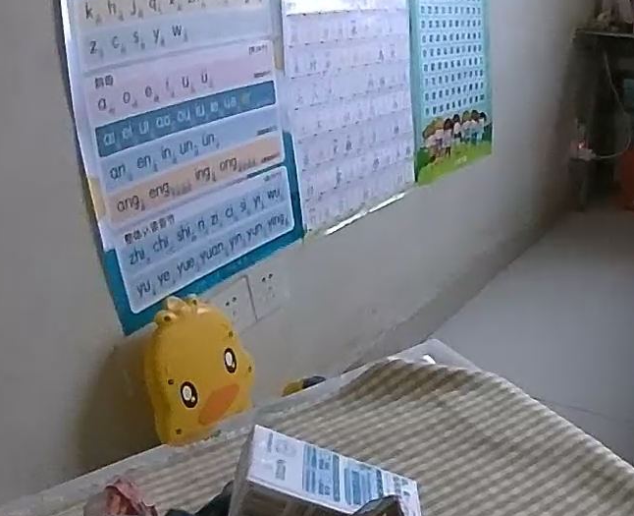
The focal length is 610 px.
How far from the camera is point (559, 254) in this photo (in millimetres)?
1869

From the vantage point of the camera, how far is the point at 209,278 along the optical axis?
0.94 meters

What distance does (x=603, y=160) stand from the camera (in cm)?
220.1

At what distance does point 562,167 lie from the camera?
2.09m

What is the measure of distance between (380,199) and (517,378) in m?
0.50

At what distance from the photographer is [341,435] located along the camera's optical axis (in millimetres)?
465

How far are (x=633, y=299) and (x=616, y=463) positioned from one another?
1.34 meters

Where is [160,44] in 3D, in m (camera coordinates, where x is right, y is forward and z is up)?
(-0.231, 0.802, 0.301)

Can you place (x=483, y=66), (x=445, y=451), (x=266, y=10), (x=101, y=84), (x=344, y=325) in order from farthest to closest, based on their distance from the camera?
(x=483, y=66), (x=344, y=325), (x=266, y=10), (x=101, y=84), (x=445, y=451)

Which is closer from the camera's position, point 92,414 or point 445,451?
point 445,451

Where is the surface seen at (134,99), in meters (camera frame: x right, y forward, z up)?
(-0.257, 0.791, 0.219)

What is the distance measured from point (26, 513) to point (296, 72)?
813 millimetres

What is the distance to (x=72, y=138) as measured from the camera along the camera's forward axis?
72.8 cm

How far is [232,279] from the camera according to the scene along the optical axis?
0.98m

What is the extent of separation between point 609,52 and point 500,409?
2.24m

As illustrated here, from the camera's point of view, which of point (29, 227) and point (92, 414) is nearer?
point (29, 227)

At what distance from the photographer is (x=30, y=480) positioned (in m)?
0.72

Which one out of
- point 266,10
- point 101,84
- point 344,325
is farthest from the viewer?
point 344,325

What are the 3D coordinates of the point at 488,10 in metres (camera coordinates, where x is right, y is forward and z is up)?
(0.426, 1.497, 0.682)

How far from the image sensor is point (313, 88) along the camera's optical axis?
3.475 feet

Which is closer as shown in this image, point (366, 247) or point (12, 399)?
point (12, 399)

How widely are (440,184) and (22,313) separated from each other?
1.03 m

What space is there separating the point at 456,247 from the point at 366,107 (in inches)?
20.91
